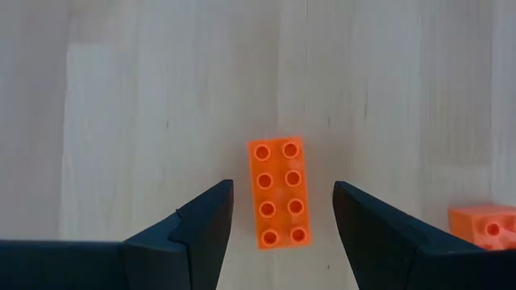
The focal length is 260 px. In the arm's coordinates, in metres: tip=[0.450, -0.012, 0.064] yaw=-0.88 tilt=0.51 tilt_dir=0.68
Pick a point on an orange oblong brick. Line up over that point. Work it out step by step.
Orange oblong brick: at (280, 191)
Going straight down, the gripper lands at: (278, 192)
Offset right in the image ≈ 0.001 m
Offset up in the image ≈ 0.000 m
Image right, in the arm's axes = (cos(yaw), sin(yaw)) = (cos(-0.88), sin(-0.88)) = (0.637, -0.771)
Image up, in the arm's axes = (-sin(yaw), cos(yaw)) = (0.771, 0.637)
Move = offset right × image right + offset up × image up = 0.001 × (0.637, -0.771) + 0.000 × (0.771, 0.637) = (0.001, -0.001) m
Target = tip + move = (0.450, -0.012) + (0.001, -0.001) = (0.451, -0.013) m
Distance to move = √(0.001² + (-0.001)²) = 0.001 m
Lined up before moving (within 0.02 m)? 0.001 < 0.02, so yes
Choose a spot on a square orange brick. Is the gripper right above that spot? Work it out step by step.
Square orange brick: at (485, 225)
Going straight down, the gripper lands at: (278, 192)
Offset right in the image ≈ 0.121 m
Offset up in the image ≈ -0.021 m
Image right, in the arm's axes = (cos(yaw), sin(yaw)) = (cos(-0.88), sin(-0.88)) = (0.637, -0.771)
Image up, in the arm's axes = (-sin(yaw), cos(yaw)) = (0.771, 0.637)
Move = offset right × image right + offset up × image up = 0.121 × (0.637, -0.771) + (-0.021) × (0.771, 0.637) = (0.061, -0.107) m
Target = tip + move = (0.450, -0.012) + (0.061, -0.107) = (0.511, -0.119) m
Distance to move = √(0.061² + (-0.107)²) = 0.123 m
Lined up (within 0.02 m)? 0.123 ≥ 0.02, so no
